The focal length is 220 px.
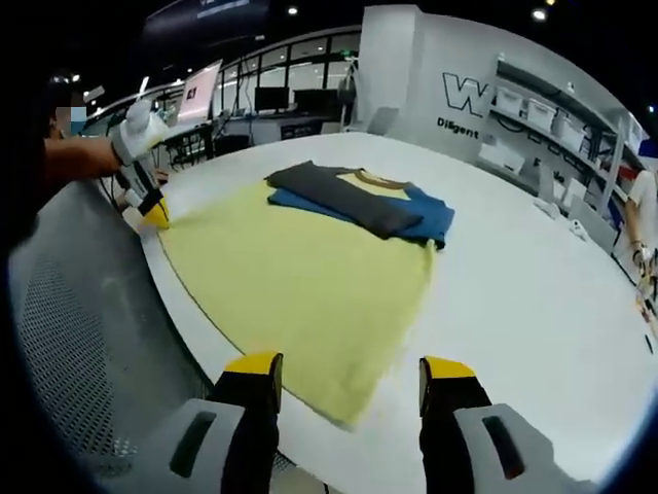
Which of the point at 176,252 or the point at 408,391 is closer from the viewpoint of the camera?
the point at 408,391

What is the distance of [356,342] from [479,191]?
603 millimetres

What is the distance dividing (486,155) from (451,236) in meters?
1.926

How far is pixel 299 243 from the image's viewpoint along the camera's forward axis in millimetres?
262

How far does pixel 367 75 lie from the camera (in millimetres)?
1961

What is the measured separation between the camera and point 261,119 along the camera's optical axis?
1.974m

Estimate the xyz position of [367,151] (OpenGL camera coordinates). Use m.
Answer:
(0.096, 0.373, -0.700)

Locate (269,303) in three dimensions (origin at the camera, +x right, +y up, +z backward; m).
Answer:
(-0.065, -0.042, -0.191)

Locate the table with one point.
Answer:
(535, 298)

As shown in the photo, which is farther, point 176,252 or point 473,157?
point 473,157

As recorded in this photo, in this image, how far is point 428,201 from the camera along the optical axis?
0.383 metres

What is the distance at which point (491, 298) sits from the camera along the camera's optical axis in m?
0.213

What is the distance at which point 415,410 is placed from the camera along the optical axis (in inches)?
4.89

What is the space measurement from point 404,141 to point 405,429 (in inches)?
115.66

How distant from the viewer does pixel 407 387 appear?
0.139 metres

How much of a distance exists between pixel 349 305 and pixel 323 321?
0.098 feet

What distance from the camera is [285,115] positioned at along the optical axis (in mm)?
2137

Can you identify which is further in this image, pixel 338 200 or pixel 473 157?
pixel 473 157
